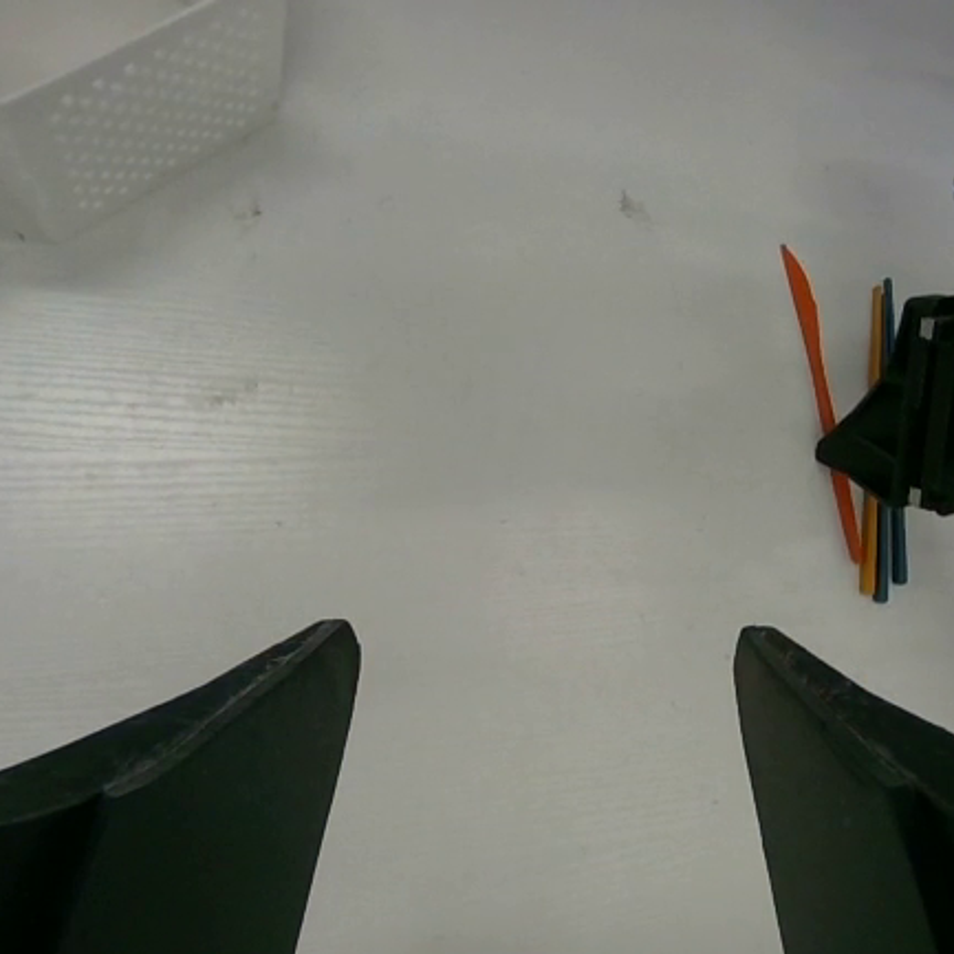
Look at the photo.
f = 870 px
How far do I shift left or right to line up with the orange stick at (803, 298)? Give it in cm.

right 13.3 cm

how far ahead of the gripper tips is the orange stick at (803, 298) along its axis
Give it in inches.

13.4 in

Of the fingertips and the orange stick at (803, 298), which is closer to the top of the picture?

the orange stick at (803, 298)

